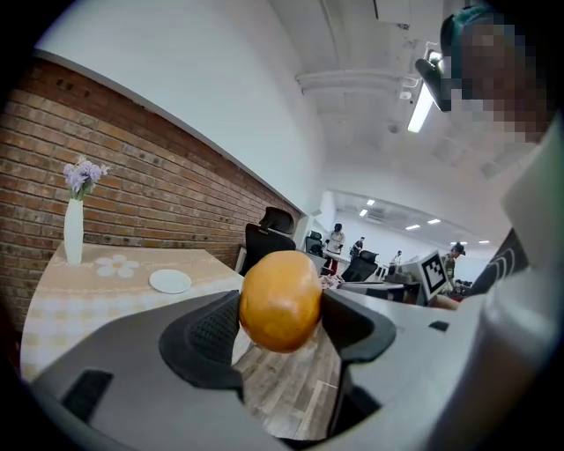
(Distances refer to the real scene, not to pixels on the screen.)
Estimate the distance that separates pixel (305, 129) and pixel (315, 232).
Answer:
Approximately 7.0 feet.
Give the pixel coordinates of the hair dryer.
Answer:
I can't tell, because I don't see any hair dryer.
